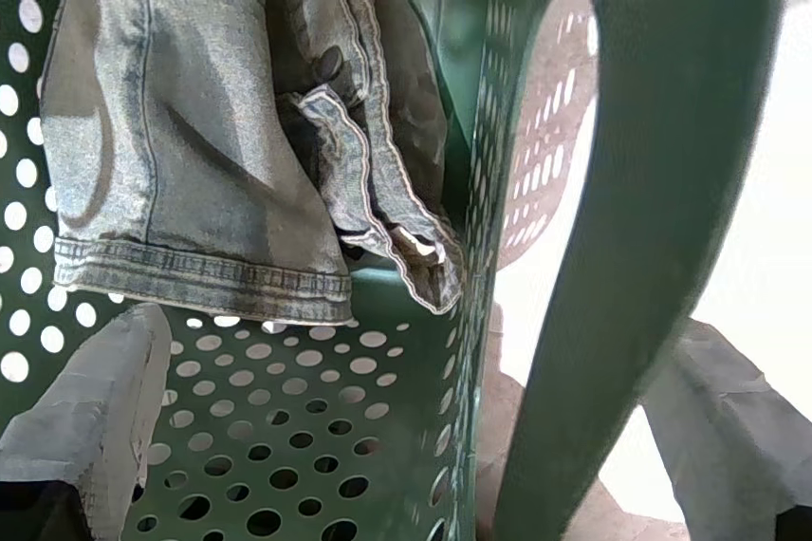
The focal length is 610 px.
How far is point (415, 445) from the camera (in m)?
0.342
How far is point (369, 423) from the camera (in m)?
0.365
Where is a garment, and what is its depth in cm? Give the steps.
Location: (194, 224)
Edges: (48, 162), (298, 162)
Size in the image = 298 - 48 = 250 px
True size: about 13.8 cm
Distance = focal length * true size / size in the image = 610 * 13.8 / 250 = 33.7 cm
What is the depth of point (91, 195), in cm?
33.1
